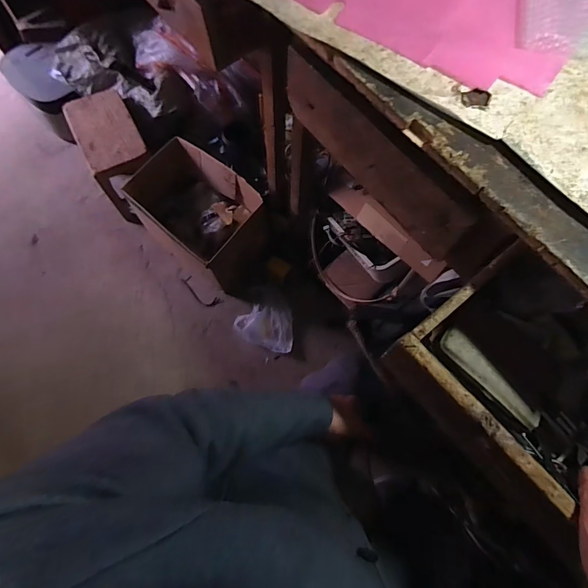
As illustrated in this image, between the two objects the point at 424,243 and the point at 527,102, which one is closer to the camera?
the point at 527,102

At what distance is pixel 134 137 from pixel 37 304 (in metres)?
0.591

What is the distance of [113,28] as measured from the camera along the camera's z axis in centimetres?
123.5

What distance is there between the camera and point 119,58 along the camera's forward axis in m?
1.229

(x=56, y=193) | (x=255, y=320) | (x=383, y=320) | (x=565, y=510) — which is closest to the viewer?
(x=565, y=510)

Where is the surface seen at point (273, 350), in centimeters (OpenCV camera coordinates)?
(-6.3, 17.1, 117.6)

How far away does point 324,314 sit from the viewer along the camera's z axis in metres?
1.223

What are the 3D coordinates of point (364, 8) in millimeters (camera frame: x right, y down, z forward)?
(95, -385, 509)

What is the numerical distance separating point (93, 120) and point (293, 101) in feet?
2.556

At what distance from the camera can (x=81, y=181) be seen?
1.414m

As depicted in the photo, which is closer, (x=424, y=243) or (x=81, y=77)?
(x=424, y=243)

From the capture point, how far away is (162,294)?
4.004 feet

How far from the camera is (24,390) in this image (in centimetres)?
106.9

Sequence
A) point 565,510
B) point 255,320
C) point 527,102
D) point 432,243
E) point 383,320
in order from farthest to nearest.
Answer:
point 255,320, point 383,320, point 432,243, point 527,102, point 565,510

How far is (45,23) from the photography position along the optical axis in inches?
64.89

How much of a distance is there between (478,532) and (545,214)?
82.0 centimetres

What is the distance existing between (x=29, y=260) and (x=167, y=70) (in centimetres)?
76.3

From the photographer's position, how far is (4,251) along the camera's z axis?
50.15 inches

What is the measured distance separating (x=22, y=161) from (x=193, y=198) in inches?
27.28

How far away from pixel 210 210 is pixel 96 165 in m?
0.336

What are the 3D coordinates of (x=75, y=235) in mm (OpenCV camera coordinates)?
(-721, -195, 1261)

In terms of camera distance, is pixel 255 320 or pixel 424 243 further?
pixel 255 320

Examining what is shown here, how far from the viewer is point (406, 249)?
858 millimetres
